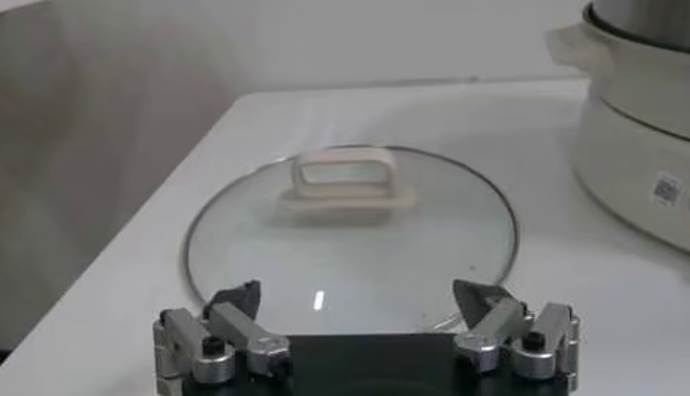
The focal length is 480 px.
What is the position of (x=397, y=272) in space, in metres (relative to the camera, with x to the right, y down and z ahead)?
(0.039, 0.056, 0.371)

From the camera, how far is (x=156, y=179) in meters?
0.888

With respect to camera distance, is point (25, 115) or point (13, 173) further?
point (13, 173)

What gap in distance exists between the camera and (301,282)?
0.371 meters

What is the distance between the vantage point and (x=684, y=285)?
0.339 meters

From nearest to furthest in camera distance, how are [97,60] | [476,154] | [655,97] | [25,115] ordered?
[655,97] → [476,154] → [97,60] → [25,115]

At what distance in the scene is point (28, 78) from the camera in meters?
0.811

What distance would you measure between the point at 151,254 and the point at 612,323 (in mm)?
359

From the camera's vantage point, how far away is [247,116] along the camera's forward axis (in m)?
0.675

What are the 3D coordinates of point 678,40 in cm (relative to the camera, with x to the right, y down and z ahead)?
(21.2, -10.0, 30.4)

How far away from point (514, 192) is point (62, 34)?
29.17 inches

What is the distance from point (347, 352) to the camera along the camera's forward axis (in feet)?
0.552

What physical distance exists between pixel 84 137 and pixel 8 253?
15.88 inches

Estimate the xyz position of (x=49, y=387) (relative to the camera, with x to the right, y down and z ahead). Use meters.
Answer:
(-0.190, 0.122, 0.308)

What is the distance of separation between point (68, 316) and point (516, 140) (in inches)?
18.40

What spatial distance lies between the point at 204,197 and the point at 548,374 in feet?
1.326

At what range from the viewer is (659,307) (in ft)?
1.065

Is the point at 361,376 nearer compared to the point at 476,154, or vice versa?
the point at 361,376

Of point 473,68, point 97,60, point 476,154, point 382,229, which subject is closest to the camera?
point 382,229

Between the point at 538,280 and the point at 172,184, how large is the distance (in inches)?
15.00

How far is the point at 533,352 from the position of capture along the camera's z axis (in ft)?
0.518

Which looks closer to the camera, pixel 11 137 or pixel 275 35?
pixel 275 35

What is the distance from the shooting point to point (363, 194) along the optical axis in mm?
408
